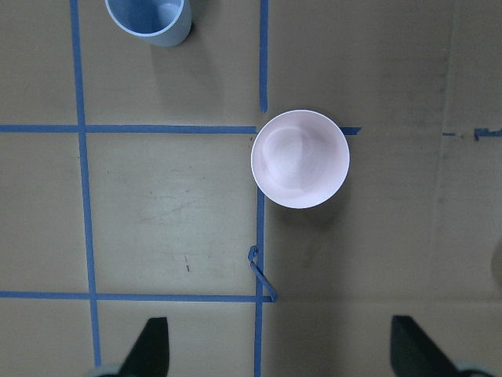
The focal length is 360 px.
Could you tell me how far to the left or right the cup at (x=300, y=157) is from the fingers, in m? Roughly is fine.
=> 0.05 m right, approximately.
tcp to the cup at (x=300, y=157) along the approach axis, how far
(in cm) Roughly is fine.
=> It's 33 cm.
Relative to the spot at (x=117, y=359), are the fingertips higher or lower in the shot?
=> The fingertips are higher in the shot.
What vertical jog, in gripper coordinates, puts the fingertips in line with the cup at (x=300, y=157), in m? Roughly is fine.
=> It's 0.07 m up.
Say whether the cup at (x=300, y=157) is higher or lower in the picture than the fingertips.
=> In the picture, the cup at (x=300, y=157) appears higher than the fingertips.
